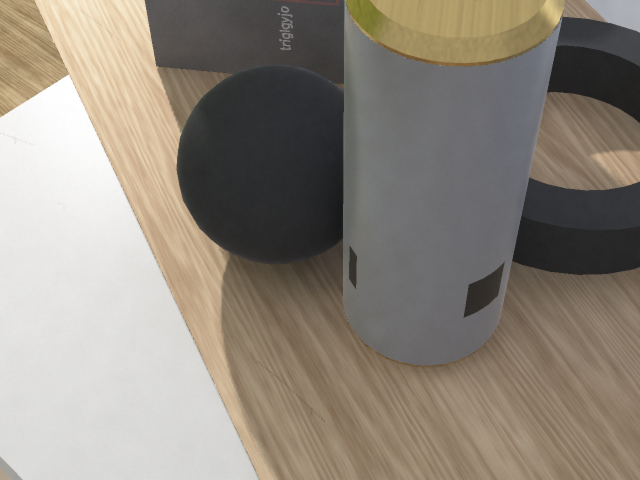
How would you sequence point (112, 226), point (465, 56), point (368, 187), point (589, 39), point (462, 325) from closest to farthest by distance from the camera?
point (465, 56) < point (368, 187) < point (462, 325) < point (112, 226) < point (589, 39)

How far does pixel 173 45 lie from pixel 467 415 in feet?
0.644

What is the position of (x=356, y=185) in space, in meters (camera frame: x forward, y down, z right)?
(0.285, -0.015, 0.010)

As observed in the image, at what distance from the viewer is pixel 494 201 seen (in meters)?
0.275

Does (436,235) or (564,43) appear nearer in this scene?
(436,235)

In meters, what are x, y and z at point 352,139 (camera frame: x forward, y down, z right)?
(0.275, -0.027, 0.009)

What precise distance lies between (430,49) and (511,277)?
0.142m

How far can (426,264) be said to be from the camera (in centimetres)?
29.0

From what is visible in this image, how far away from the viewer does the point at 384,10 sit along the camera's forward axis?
0.240 meters

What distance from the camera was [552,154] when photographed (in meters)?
0.396

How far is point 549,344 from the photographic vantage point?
340 millimetres

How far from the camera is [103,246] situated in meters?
0.371

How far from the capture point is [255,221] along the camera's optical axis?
12.66 inches

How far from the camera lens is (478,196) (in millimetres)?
270

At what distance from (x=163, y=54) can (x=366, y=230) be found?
0.557ft

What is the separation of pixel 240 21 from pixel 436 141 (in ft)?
0.574

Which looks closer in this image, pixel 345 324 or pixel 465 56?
pixel 465 56

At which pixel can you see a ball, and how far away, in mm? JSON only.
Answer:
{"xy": [266, 164], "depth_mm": 314}
